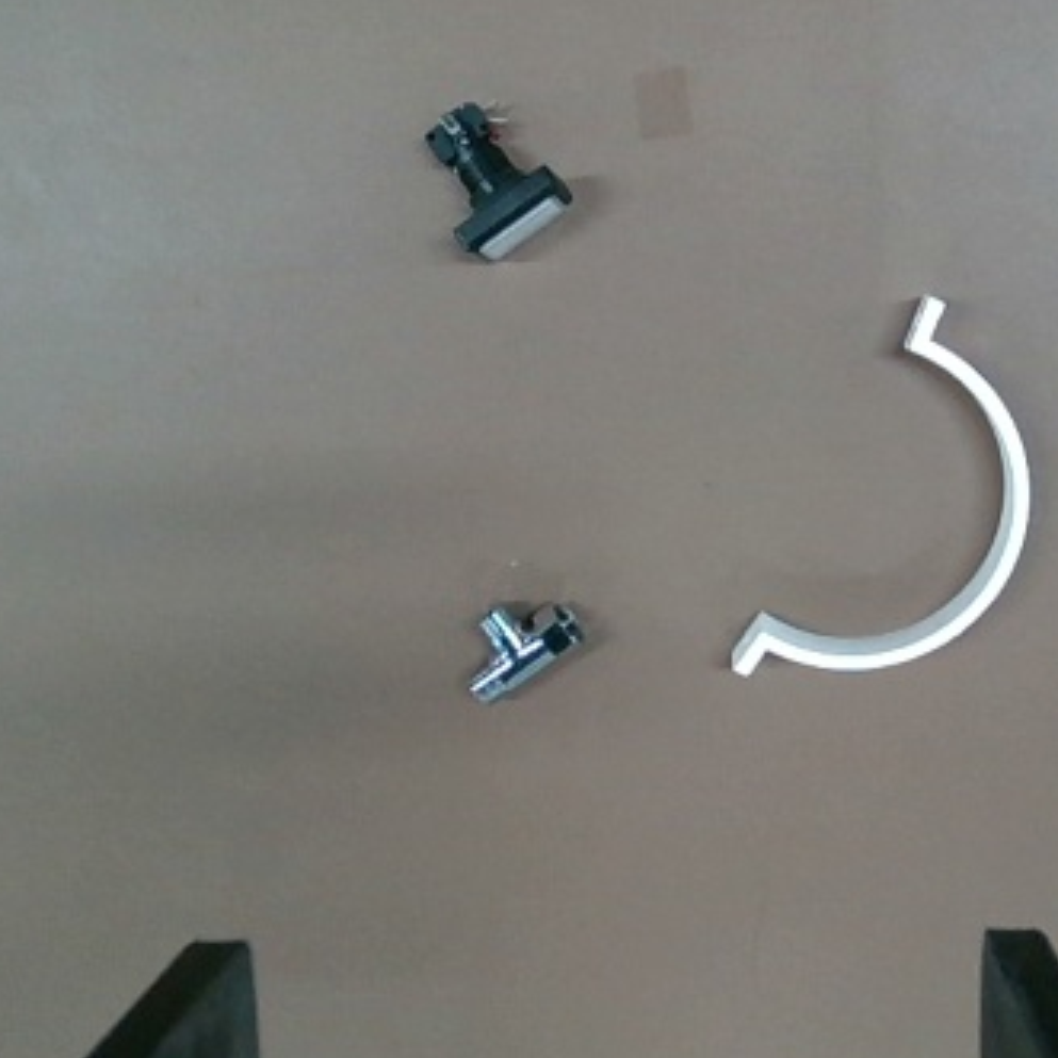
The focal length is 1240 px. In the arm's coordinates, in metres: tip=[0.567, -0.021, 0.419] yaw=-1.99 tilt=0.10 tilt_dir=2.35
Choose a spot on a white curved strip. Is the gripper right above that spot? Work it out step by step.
White curved strip: at (768, 634)
Spot straight below the gripper: (716, 462)
Offset right in the image: about 0.023 m
Offset up in the image: about -0.079 m
Image right, in the arm's axes = (cos(yaw), sin(yaw)) = (cos(-1.99), sin(-1.99)) = (-0.407, -0.913)
Image up, in the arm's axes = (-sin(yaw), cos(yaw)) = (0.913, -0.407)
Move = offset right * image right + offset up * image up = 0.023 * (-0.407, -0.913) + (-0.079) * (0.913, -0.407) = (-0.081, 0.011) m
Goal = tip + move = (0.567, -0.021) + (-0.081, 0.011) = (0.486, -0.010) m
Length of the move = sqrt((-0.081)^2 + 0.011^2) = 0.082 m
Lined up (within 0.02 m)? 0.082 >= 0.02, so no
